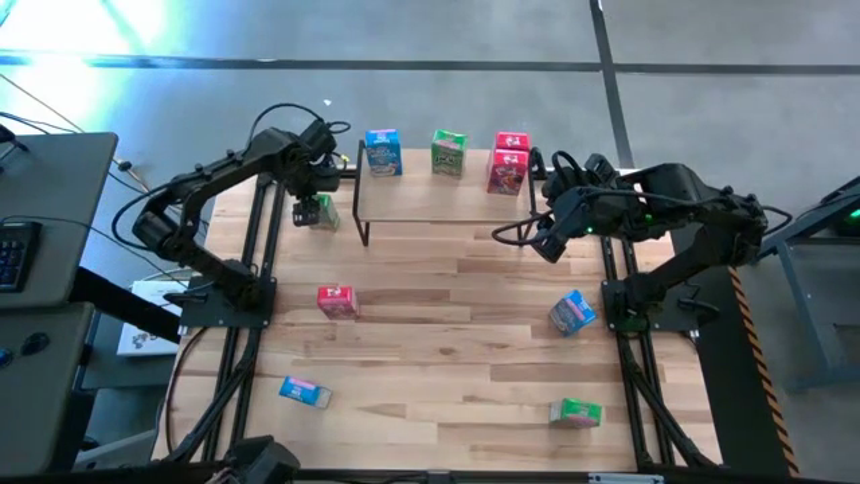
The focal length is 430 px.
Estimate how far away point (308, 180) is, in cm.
91.5
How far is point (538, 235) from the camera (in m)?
0.65
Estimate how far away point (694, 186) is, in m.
0.51
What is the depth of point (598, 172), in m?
0.66
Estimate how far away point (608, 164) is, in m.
0.66
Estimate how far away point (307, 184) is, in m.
0.92
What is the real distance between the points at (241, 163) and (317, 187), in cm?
21.6
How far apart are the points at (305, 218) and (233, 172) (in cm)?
22.9
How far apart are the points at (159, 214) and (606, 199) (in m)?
0.68
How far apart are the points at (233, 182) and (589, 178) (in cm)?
59.4
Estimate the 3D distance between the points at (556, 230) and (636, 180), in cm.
14.4
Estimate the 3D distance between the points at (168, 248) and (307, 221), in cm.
30.5
